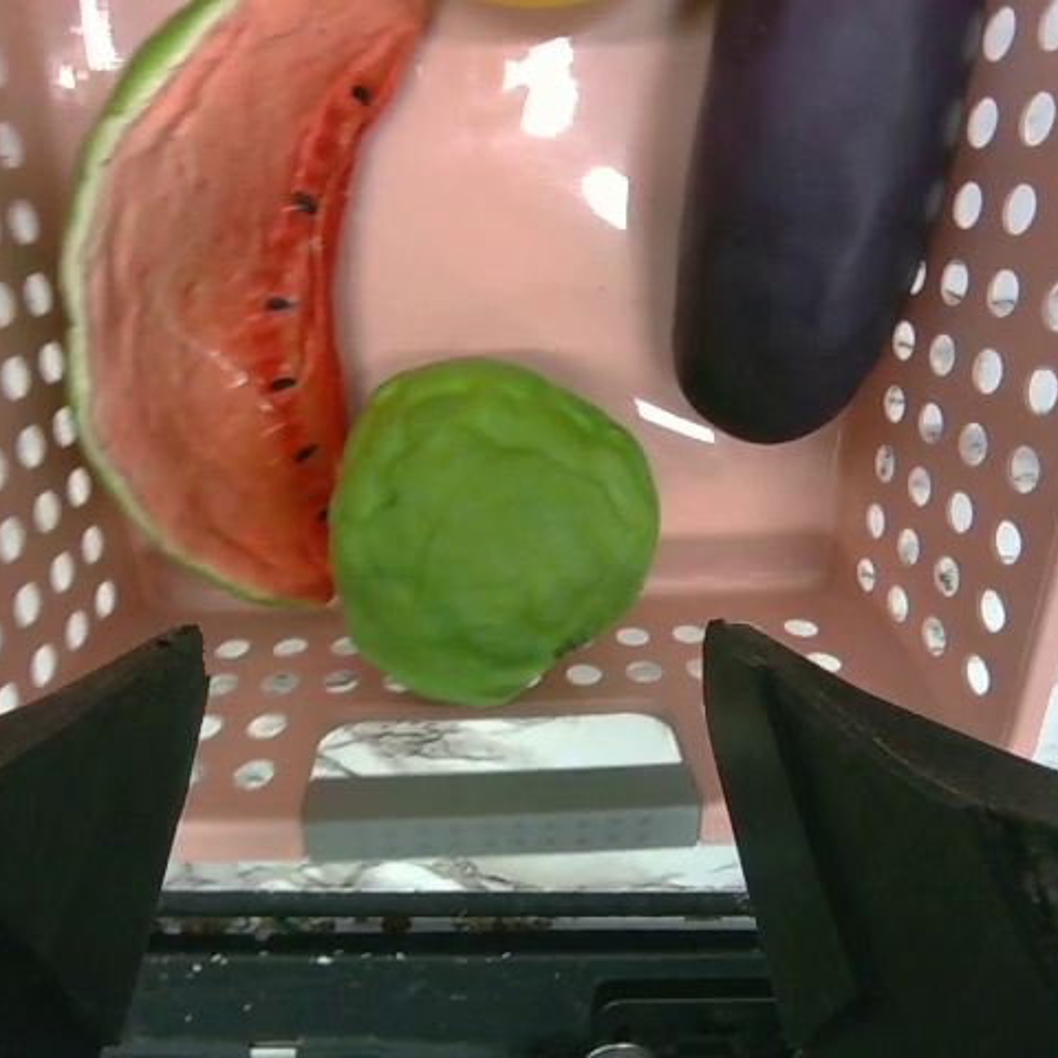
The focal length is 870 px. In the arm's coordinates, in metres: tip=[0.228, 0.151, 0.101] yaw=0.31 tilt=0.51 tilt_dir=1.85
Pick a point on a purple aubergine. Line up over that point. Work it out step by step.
Purple aubergine: pixel (829, 109)
Where the gripper would land: (459, 610)
Gap right in the picture ≈ 0.070 m
Gap up in the picture ≈ 0.088 m
Picture right, in the arm's axes = (cos(yaw), sin(yaw)) = (cos(0.31), sin(0.31)) = (0.952, 0.305)
Picture up, in the arm's axes = (-sin(yaw), cos(yaw)) = (-0.305, 0.952)
Move = gap right * picture right + gap up * picture up = 0.070 * (0.952, 0.305) + 0.088 * (-0.305, 0.952) = (0.040, 0.105) m
Goal = tip + move = (0.228, 0.151) + (0.040, 0.105) = (0.268, 0.256) m
Distance to move = sqrt(0.040^2 + 0.105^2) = 0.112 m
Lined up before moving (within 0.02 m)? 0.112 >= 0.02, so no
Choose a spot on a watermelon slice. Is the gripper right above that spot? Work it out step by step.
Watermelon slice: pixel (217, 159)
Where the gripper would land: (459, 610)
Gap right in the picture ≈ -0.046 m
Gap up in the picture ≈ 0.082 m
Picture right, in the arm's axes = (cos(yaw), sin(yaw)) = (cos(0.31), sin(0.31)) = (0.952, 0.305)
Picture up, in the arm's axes = (-sin(yaw), cos(yaw)) = (-0.305, 0.952)
Move = gap right * picture right + gap up * picture up = -0.046 * (0.952, 0.305) + 0.082 * (-0.305, 0.952) = (-0.069, 0.064) m
Goal = tip + move = (0.228, 0.151) + (-0.069, 0.064) = (0.159, 0.215) m
Distance to move = sqrt((-0.069)^2 + 0.064^2) = 0.094 m
Lined up (within 0.02 m)? 0.094 >= 0.02, so no
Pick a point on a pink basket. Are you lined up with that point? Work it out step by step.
Pink basket: pixel (909, 541)
Where the gripper would land: (459, 610)
Gap right in the picture ≈ 0.104 m
Gap up in the picture ≈ -0.003 m
Picture right, in the arm's axes = (cos(yaw), sin(yaw)) = (cos(0.31), sin(0.31)) = (0.952, 0.305)
Picture up, in the arm's axes = (-sin(yaw), cos(yaw)) = (-0.305, 0.952)
Move = gap right * picture right + gap up * picture up = 0.104 * (0.952, 0.305) + (-0.003) * (-0.305, 0.952) = (0.100, 0.029) m
Goal = tip + move = (0.228, 0.151) + (0.100, 0.029) = (0.328, 0.180) m
Distance to move = sqrt(0.100^2 + 0.029^2) = 0.104 m
Lined up (within 0.02 m)? 0.104 >= 0.02, so no
